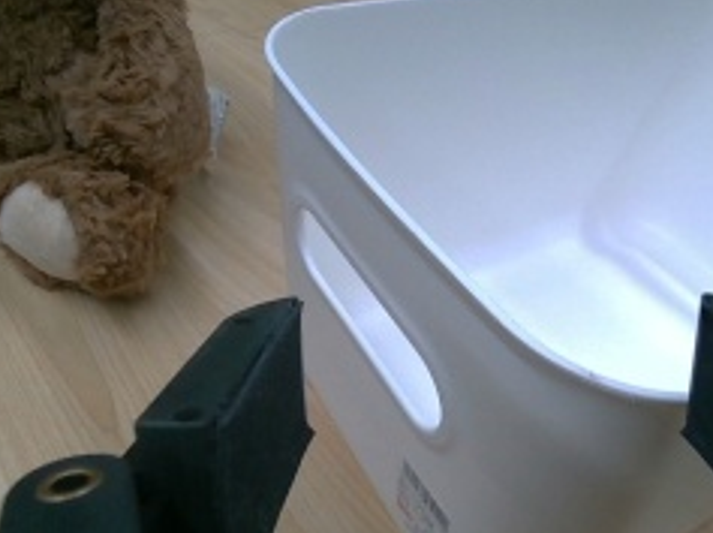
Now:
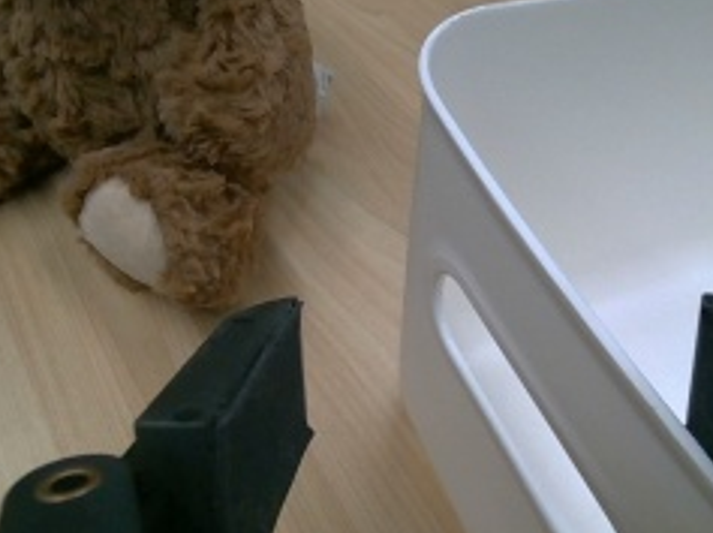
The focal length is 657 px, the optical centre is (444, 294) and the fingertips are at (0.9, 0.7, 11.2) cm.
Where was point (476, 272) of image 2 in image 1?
[331, 206]
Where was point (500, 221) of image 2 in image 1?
[350, 174]
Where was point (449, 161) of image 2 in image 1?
[301, 119]
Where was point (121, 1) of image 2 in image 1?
[28, 32]
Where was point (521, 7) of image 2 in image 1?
[354, 7]
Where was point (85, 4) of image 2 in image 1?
out of view
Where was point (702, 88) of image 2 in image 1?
[531, 80]
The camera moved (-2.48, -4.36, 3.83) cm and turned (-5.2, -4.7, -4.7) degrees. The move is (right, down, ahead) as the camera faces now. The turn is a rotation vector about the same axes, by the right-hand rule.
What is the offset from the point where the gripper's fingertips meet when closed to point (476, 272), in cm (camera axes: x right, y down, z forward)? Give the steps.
Same point in image 1: (331, 206)
Lens distortion: small
Corrected for the turn = (331, 206) rotated by (5.2, 4.7, 4.7) degrees = (394, 139)
Parallax in y = 139 − 272 = -133 px
Pixels from centre = 139 − 294 = -155 px
Depth = (focal length × move down − pixels from centre × move ahead) ÷ parallax = (657 × (-4.36) − (-155) × 3.83) ÷ (-133) = (-2864.52 − (-593.65)) ÷ (-133) = -2270.87 ÷ (-133) = 17.1 cm
Right of the camera = (x − centre x) × depth ÷ focal length = (476 − 444) × 17.1 ÷ 657 = 0.8 cm
Down from the camera = (y − centre y) × depth ÷ focal length = (272 − 294) × 17.1 ÷ 657 = -0.6 cm
Offset = (right, down, depth) − fingertips = (0.8, -0.6, 17.1) − (0.9, 0.7, 11.2) = (-0.1, -1.3, 5.9) cm
Between the fingers? no
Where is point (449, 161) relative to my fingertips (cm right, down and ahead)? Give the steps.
Same point in image 1: (301, 119)
Lens distortion: small
Corrected for the turn = (301, 119) rotated by (5.2, 4.7, 4.7) degrees = (371, 47)
Parallax in y = 47 − 161 = -114 px
Pixels from centre = 47 − 294 = -247 px
Depth = (focal length × move down − pixels from centre × move ahead) ÷ parallax = (657 × (-4.36) − (-247) × 3.83) ÷ (-114) = (-2864.52 − (-946.01)) ÷ (-114) = -1918.51 ÷ (-114) = 16.8 cm
Right of the camera = (x − centre x) × depth ÷ focal length = (449 − 444) × 16.8 ÷ 657 = 0.1 cm
Down from the camera = (y − centre y) × depth ÷ focal length = (161 − 294) × 16.8 ÷ 657 = -3.4 cm
Offset = (right, down, depth) − fingertips = (0.1, -3.4, 16.8) − (0.9, 0.7, 11.2) = (-0.8, -4.1, 5.6) cm
Between the fingers? no
